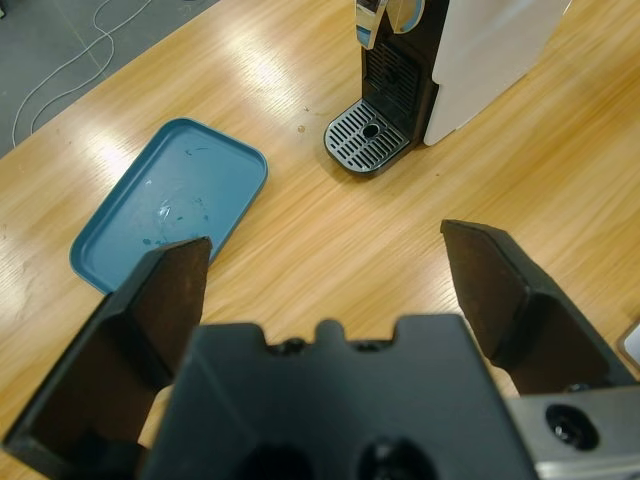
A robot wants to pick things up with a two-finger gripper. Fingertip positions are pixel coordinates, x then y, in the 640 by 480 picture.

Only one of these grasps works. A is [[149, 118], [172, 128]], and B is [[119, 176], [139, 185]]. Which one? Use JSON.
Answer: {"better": "B", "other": "off_balance"}

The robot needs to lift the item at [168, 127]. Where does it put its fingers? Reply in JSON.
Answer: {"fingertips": [[120, 174], [145, 177]]}

